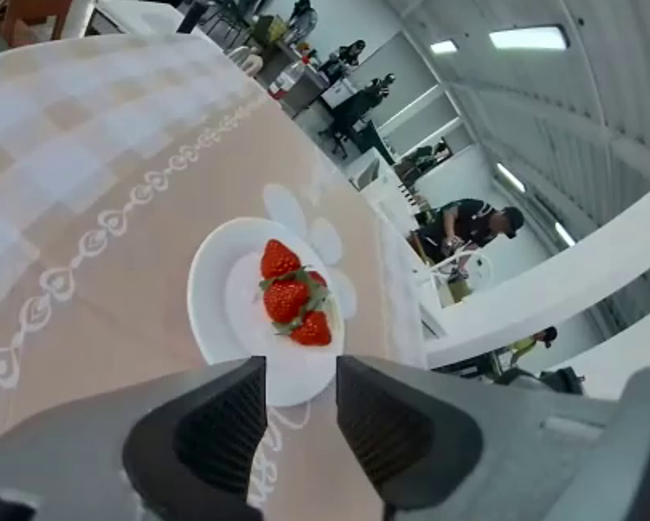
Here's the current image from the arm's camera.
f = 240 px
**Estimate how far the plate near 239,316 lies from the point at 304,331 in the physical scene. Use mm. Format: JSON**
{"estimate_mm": 49}

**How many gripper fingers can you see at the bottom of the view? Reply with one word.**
Two

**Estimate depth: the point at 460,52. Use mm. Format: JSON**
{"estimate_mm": 3115}

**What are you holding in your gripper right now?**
Nothing, it's empty.

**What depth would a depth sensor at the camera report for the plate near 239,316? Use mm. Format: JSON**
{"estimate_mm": 167}

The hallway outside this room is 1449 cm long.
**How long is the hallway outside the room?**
1449 cm

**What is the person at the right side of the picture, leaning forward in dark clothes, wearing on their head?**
The person is wearing a dark cap.

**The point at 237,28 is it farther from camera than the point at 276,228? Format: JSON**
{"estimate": true}

